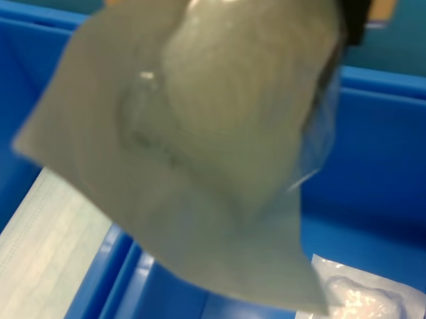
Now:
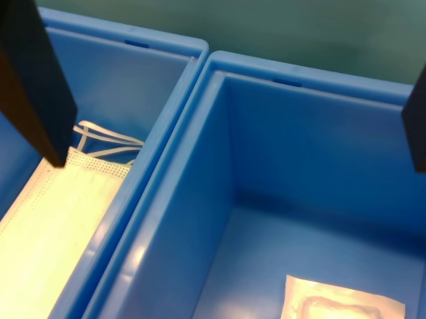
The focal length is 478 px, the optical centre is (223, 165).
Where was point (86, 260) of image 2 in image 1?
[102, 257]
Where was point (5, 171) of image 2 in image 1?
[10, 176]
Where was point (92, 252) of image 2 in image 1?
[108, 248]
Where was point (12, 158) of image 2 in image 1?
[16, 164]
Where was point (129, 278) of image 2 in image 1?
[146, 271]
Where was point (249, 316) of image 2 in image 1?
[257, 317]
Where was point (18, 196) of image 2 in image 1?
[22, 201]
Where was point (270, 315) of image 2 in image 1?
[278, 313]
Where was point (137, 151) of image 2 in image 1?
hidden
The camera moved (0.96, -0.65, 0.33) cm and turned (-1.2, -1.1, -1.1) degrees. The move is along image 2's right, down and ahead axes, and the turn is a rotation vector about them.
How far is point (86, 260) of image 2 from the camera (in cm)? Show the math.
In image 1: (102, 257)
Lens distortion: small
Without the rotation = (102, 257) rotated by (1.2, 1.1, 1.1) degrees = (111, 244)
Shift in x = 111 - 86 = 25 px
Pixels from centre = 111 - 223 = -112 px
Depth = (focal length · move right - pixels from centre · move ahead) / shift = (478 · 0.96 - (-112) · 0.33) / 25 = (458.88 - (-36.96)) / 25 = 495.84 / 25 = 19.8 cm
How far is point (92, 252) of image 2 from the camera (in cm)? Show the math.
In image 1: (108, 248)
Lens distortion: small
Without the rotation = (108, 248) rotated by (1.2, 1.1, 1.1) degrees = (117, 235)
Shift in x = 117 - 92 = 25 px
Pixels from centre = 117 - 223 = -106 px
Depth = (focal length · move right - pixels from centre · move ahead) / shift = (478 · 0.96 - (-106) · 0.33) / 25 = (458.88 - (-34.98)) / 25 = 493.86 / 25 = 19.8 cm
